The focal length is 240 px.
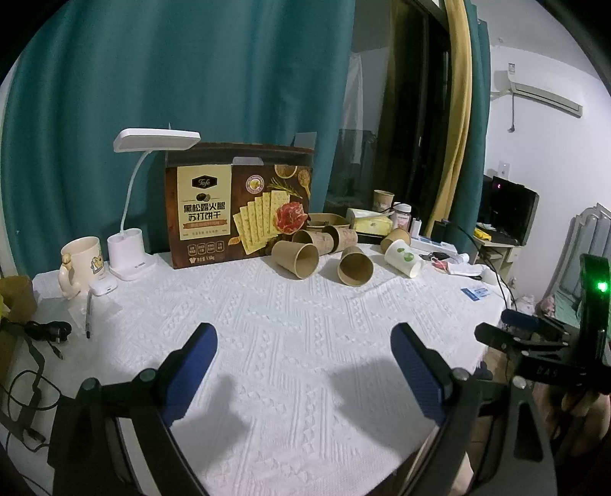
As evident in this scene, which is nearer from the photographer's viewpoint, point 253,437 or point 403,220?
point 253,437

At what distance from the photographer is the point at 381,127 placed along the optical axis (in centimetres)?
123.5

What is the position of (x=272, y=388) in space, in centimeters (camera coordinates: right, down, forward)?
(-3.6, 15.3, 24.6)

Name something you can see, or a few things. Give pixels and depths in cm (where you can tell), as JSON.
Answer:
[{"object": "white cloth", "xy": [306, 313], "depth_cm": 38.6}, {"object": "mug", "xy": [80, 265]}, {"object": "cracker box", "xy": [239, 204], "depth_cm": 47.3}, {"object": "white lamp", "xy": [153, 141], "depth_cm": 26.2}]

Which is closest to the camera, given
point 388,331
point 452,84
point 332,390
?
point 332,390

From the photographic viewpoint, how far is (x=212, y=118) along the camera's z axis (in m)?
0.449

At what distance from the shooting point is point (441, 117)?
952 millimetres

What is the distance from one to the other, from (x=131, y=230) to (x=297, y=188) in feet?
1.327

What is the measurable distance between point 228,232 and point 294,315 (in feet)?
0.777

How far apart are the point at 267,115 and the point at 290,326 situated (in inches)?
20.91

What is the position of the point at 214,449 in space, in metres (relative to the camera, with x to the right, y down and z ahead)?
(-0.087, 0.187, 0.162)

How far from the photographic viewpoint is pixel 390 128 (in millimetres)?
1193

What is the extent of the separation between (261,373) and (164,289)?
25.5 centimetres

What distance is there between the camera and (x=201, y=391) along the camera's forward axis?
222mm

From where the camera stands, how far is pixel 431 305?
0.435 meters

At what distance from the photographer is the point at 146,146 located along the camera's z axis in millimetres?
262

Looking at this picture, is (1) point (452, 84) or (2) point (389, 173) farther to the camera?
(2) point (389, 173)

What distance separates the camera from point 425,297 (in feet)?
1.505
